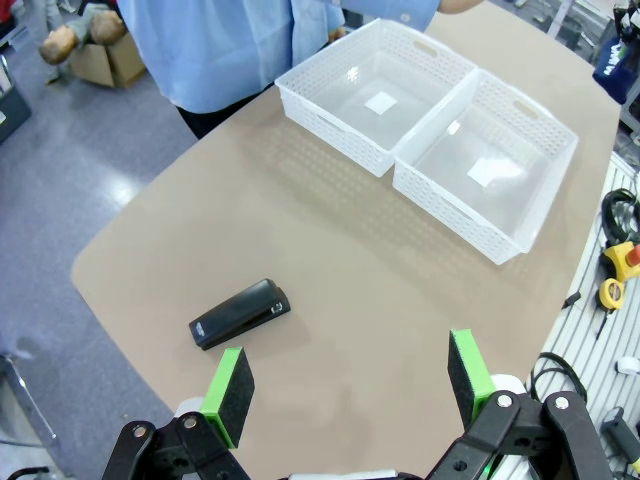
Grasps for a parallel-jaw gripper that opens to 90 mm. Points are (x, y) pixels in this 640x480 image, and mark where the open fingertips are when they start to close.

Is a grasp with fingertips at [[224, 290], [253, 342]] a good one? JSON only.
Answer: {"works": true}

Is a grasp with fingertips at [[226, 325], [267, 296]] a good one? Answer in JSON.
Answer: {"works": false, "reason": "too_narrow"}

